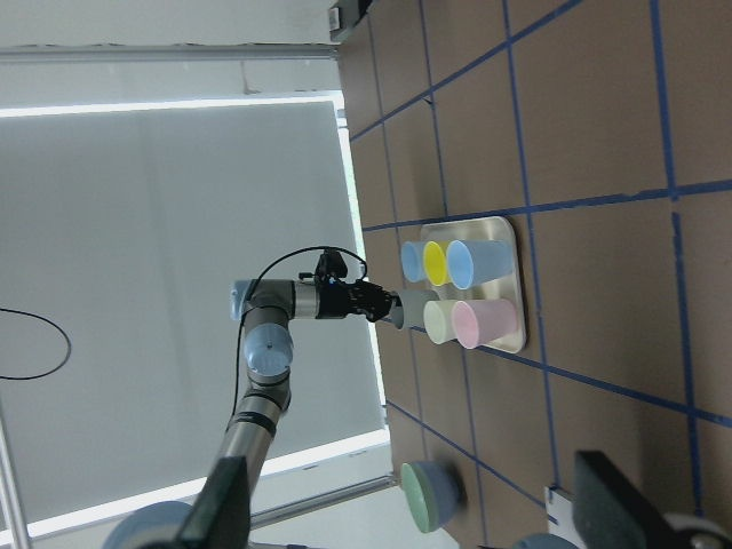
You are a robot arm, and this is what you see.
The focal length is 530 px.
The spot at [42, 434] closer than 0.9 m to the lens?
No.
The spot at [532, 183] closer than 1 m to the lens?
Yes.
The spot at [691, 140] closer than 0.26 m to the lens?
No.
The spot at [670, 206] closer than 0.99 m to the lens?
Yes.
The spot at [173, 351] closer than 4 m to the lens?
Yes.
